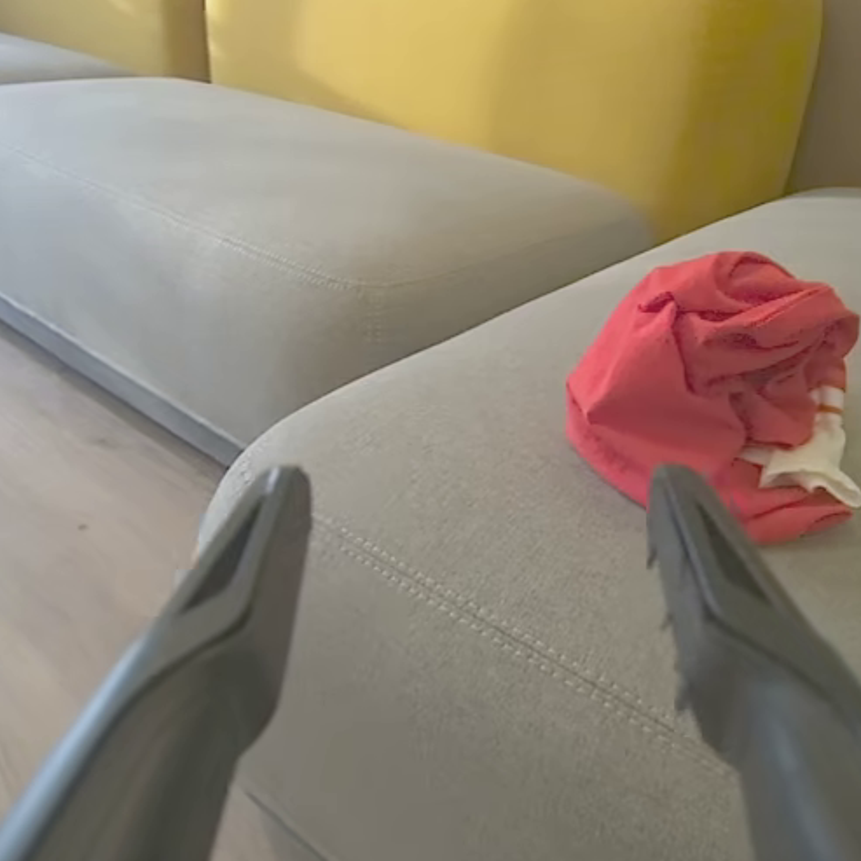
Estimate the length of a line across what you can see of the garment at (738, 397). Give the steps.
Actual size ~ 14.6 cm
Edges: (567, 404), (846, 393)
Size in pixels = sqrt((846 - 567)**2 + (404 - 393)**2) = 279 px
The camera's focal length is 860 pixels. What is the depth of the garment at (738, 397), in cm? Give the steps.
Depth = focal length * actual size / size in pixels = 860 * 14.6 / 279 = 45.0 cm
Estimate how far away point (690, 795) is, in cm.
35.3
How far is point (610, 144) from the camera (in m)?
1.19
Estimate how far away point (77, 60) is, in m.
1.77
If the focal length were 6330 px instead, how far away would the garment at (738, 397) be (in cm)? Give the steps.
Depth = focal length * actual size / size in pixels = 6330 * 14.6 / 279 = 331.2 cm
